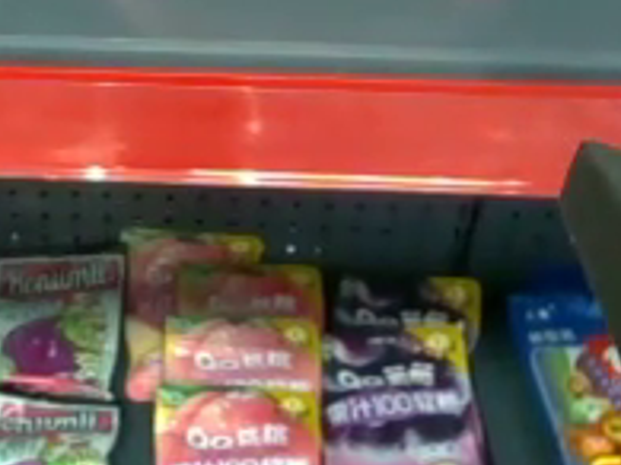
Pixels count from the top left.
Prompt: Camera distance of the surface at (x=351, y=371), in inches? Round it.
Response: 31 in from the camera.

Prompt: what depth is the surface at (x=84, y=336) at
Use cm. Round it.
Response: The surface at (x=84, y=336) sits about 78 cm away.

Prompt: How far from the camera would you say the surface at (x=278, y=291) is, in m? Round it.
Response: 0.82 m from the camera.

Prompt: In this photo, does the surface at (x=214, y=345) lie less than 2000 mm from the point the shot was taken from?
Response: Yep.

